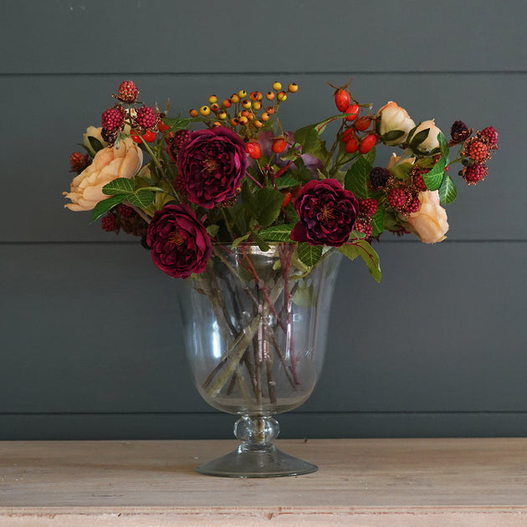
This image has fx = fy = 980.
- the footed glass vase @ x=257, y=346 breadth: 0.15 m.
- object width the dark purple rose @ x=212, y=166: 0.08 m.
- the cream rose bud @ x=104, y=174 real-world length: 0.10 m.
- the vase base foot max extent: 0.13 m.
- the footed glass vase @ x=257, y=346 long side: 0.24 m.
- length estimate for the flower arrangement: 0.42 m.
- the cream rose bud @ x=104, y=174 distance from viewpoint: 1.00 m.
